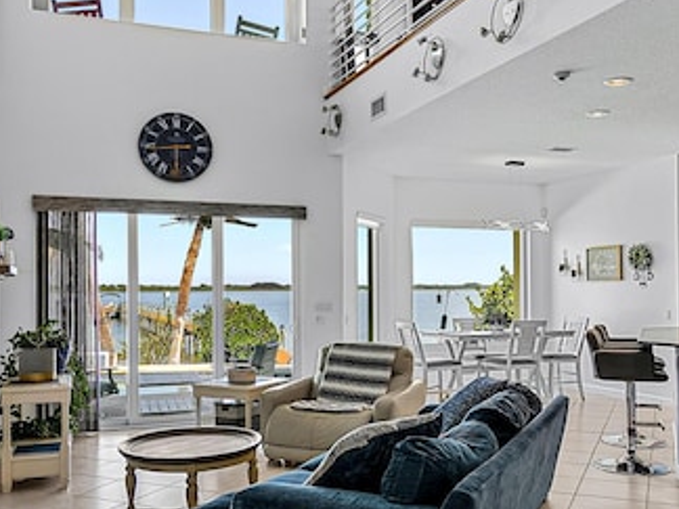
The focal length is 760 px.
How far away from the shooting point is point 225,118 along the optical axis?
725 centimetres

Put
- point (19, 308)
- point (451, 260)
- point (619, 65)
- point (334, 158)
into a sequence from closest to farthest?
point (619, 65) < point (19, 308) < point (334, 158) < point (451, 260)

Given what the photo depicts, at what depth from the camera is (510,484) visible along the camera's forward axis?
114 inches

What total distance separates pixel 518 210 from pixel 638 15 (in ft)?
20.7

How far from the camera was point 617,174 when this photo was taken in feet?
28.8

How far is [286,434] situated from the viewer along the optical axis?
5.28 meters

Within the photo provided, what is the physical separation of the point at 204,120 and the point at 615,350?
4213 millimetres

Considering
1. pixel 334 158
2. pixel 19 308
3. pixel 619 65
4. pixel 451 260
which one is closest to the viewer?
pixel 619 65

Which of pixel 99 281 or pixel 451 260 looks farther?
pixel 451 260

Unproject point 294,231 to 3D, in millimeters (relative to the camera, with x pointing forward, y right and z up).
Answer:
(7510, -448, 224)

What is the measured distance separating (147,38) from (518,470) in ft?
18.2

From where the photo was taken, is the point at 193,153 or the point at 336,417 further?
the point at 193,153

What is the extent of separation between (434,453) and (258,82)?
214 inches

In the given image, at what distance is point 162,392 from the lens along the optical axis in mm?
7098

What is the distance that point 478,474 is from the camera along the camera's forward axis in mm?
2594

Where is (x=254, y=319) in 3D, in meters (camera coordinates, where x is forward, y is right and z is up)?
(7.41, -0.84, -0.64)

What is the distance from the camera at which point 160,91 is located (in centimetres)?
708

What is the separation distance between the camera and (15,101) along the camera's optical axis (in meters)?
6.62

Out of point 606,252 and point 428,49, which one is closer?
point 428,49

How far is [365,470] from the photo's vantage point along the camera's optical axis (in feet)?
9.25

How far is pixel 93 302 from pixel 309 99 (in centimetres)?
285

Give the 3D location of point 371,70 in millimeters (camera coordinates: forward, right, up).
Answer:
(6519, 275, 1567)

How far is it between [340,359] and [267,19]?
3713 millimetres
